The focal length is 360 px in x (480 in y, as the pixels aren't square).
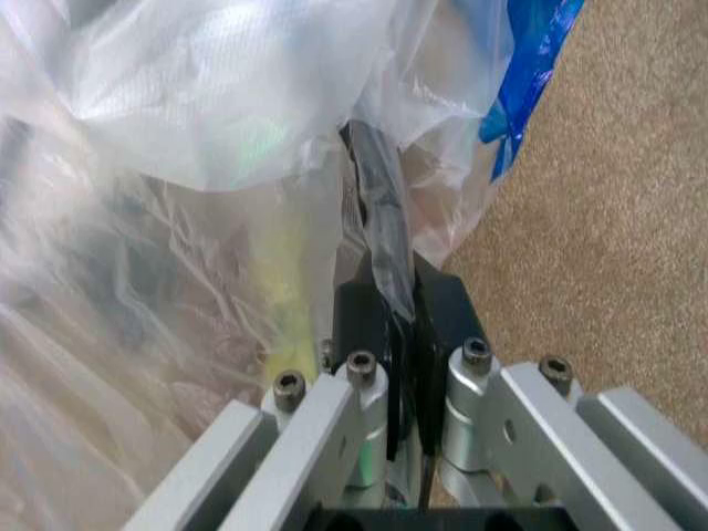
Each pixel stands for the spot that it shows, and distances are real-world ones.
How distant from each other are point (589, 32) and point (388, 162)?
1.088 feet

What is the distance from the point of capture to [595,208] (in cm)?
30.5

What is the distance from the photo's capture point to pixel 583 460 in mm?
59

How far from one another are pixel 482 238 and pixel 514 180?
51mm

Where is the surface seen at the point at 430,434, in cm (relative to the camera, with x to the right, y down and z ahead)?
(2.2, 3.4, 9.7)

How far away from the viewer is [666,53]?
0.300 metres

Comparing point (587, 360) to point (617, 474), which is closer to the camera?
point (617, 474)

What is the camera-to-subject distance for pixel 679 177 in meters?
0.281

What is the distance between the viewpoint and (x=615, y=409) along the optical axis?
0.072 meters

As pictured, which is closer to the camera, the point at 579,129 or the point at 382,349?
the point at 382,349

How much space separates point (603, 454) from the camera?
0.060 meters

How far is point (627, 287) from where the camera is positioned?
0.283m

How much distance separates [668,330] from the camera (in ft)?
0.877

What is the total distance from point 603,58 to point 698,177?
109 millimetres

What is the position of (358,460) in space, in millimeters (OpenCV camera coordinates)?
(2, 35, 86)

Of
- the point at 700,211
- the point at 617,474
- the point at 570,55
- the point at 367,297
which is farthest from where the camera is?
the point at 570,55
